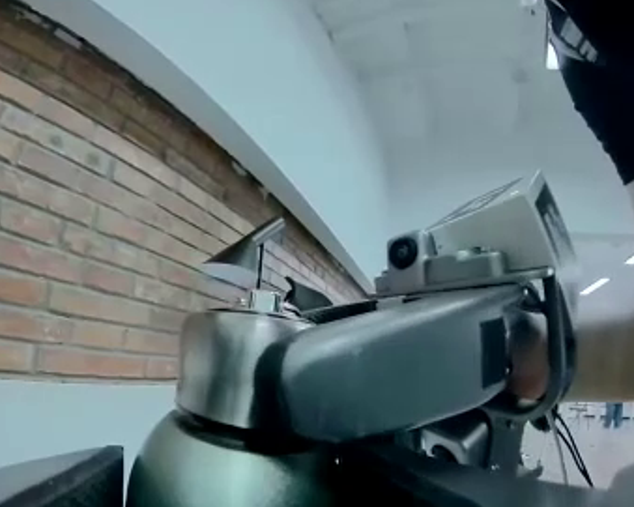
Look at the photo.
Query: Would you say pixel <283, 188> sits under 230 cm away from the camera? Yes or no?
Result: Yes
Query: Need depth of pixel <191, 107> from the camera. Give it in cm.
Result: 64.0 cm
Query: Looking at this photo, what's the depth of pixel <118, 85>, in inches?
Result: 20.5 in
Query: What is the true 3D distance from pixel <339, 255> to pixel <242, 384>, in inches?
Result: 60.1 in
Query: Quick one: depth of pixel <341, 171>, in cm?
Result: 153.4 cm
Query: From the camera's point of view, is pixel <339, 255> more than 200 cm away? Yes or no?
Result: No
